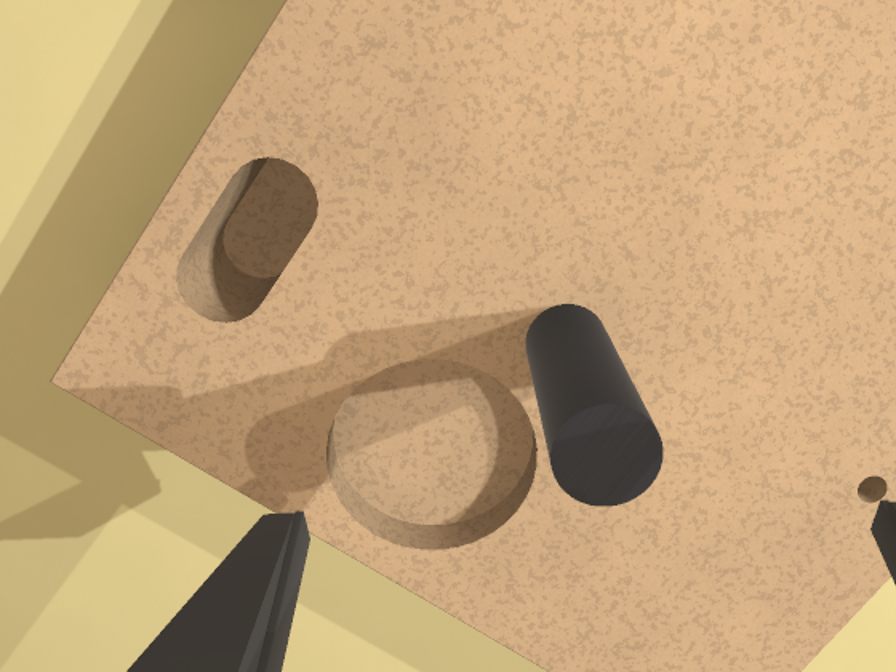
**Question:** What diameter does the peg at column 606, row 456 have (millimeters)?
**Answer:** About 20 mm

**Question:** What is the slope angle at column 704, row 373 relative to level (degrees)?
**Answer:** About 0°

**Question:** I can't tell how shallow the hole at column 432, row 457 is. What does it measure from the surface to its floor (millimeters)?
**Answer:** About 12 mm

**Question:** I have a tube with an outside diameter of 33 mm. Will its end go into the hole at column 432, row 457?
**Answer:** Yes

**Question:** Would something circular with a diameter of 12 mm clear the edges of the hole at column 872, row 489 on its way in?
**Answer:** No

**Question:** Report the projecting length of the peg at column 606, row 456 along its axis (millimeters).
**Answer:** About 58 mm

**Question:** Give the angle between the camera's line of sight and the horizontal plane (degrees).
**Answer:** About 71°

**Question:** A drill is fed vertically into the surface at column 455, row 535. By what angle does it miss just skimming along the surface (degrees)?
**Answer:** About 0°

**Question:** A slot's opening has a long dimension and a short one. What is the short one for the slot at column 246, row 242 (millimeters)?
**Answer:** About 21 mm

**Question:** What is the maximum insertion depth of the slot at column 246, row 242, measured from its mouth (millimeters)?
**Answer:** About 40 mm

